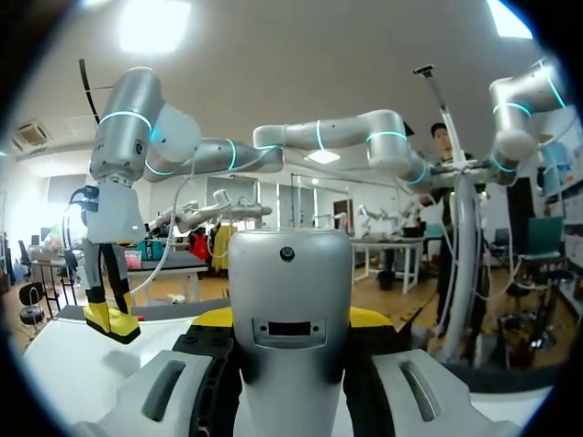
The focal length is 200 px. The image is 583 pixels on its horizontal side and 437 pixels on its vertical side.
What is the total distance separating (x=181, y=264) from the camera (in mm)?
1196

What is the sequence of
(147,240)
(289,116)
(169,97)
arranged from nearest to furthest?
1. (147,240)
2. (169,97)
3. (289,116)

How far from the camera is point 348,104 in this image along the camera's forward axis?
2.247 metres

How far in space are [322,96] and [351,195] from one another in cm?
311.8

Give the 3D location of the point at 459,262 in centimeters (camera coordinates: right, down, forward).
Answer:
(76.0, 19.0, 61.9)

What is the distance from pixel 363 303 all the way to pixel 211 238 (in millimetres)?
3076

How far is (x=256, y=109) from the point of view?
2392 millimetres

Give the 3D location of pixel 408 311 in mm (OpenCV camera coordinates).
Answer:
(1323, 1051, 1735)

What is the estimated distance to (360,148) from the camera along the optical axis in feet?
11.846

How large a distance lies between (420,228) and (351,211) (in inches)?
80.02

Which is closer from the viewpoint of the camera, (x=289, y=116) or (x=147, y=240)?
(x=147, y=240)

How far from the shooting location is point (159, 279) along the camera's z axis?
2.956m

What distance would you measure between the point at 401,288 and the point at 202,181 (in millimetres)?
4602

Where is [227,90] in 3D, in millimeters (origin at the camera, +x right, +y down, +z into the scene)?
(-785, -1562, 1899)

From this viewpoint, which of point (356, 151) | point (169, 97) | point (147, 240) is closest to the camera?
point (147, 240)

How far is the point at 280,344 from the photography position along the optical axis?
6.3cm

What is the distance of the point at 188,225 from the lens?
1.326 m

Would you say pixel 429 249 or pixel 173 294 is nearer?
pixel 173 294

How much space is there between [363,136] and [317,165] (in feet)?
13.280

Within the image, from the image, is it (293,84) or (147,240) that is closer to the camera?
(147,240)

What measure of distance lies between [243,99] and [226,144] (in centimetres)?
218.7

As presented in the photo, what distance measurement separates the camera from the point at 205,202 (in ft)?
13.778

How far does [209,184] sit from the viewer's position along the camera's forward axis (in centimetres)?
420.6
